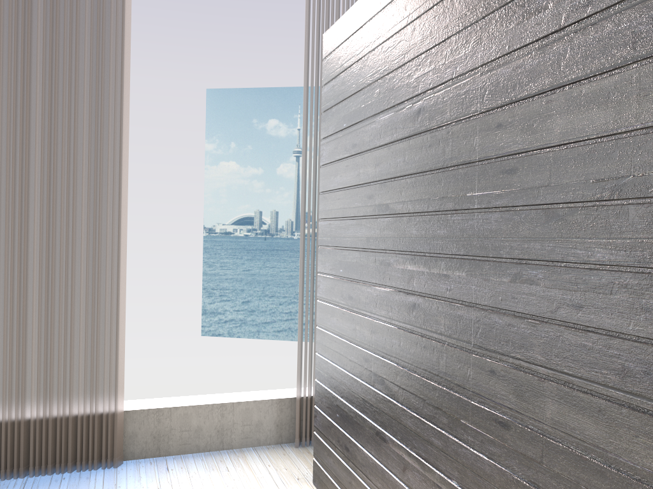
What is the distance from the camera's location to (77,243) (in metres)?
2.76

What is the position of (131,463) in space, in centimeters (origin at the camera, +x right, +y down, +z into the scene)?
(-99, 112, 288)

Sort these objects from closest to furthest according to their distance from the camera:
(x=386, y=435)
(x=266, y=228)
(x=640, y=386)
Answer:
(x=640, y=386), (x=386, y=435), (x=266, y=228)

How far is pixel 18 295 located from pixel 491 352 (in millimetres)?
2240

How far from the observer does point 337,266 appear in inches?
96.5

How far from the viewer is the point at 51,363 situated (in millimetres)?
2717

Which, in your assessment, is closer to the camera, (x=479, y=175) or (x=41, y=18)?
(x=479, y=175)

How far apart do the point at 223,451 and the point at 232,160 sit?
102 ft

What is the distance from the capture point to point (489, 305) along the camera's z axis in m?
1.44

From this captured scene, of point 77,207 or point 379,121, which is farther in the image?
point 77,207

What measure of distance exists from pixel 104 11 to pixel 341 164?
1443 mm

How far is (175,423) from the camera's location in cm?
300

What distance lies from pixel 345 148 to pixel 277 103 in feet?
103

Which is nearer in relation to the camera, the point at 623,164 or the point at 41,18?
the point at 623,164

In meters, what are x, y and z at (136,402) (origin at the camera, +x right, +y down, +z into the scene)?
(-1.03, 0.86, 3.07)

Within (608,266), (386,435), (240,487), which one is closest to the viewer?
(608,266)

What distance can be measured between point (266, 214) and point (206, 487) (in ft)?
100

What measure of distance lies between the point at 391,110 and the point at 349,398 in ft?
3.76

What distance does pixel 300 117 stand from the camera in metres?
32.5

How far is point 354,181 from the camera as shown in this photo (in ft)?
7.51

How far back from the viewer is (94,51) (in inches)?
109

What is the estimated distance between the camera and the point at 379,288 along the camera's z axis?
6.73ft

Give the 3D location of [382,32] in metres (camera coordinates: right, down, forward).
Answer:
(0.21, -0.77, 2.06)
